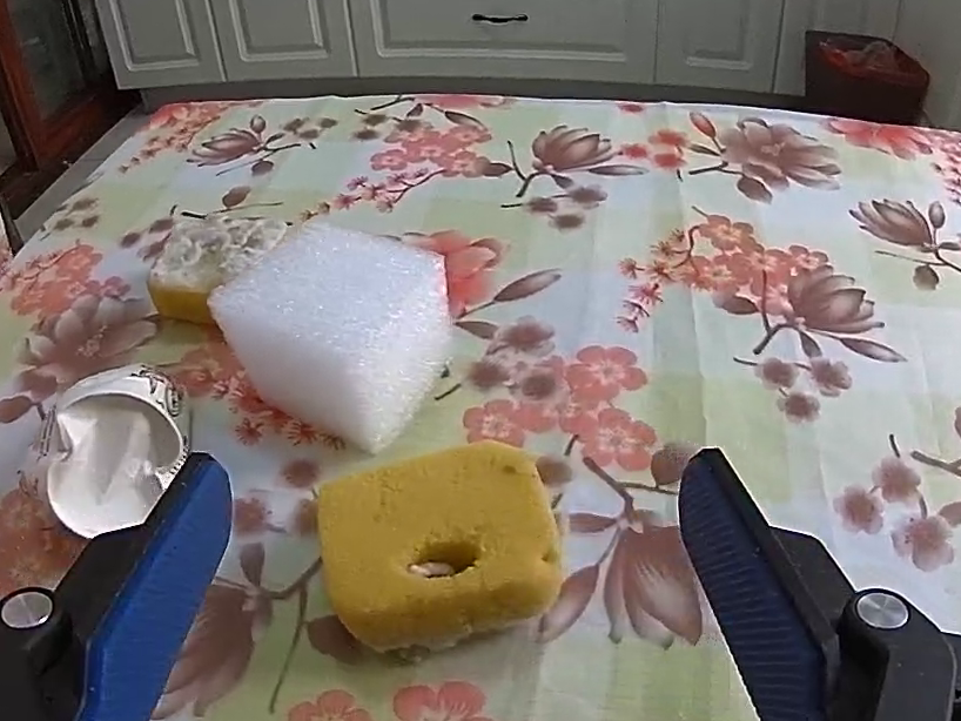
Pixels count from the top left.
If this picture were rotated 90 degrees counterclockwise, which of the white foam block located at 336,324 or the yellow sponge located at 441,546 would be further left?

The white foam block.

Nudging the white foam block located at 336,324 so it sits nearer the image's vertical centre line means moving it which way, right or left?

Right.

